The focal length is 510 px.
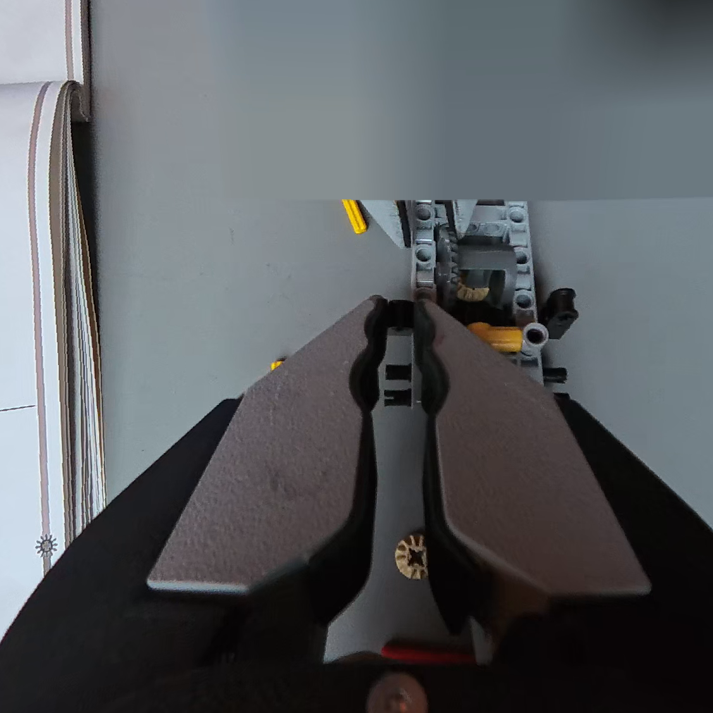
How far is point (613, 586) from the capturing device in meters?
0.062

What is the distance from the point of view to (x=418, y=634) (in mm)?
153

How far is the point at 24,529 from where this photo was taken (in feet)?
0.527

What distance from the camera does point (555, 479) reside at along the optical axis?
77 mm

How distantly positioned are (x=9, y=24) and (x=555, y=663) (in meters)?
0.269

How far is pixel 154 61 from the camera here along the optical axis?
8.06 inches

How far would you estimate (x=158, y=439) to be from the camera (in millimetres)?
172

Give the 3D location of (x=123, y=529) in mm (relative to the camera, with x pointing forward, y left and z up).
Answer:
(75, 32, -24)

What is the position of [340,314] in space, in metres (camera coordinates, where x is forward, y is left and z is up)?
(0.177, 0.004, 0.015)

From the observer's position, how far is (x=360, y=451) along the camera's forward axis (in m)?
0.086

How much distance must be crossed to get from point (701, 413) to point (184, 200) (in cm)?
19.5

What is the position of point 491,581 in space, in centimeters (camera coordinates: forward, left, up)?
(6.6, -1.8, -3.0)

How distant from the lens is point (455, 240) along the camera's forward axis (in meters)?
0.156

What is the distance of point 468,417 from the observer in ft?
0.295
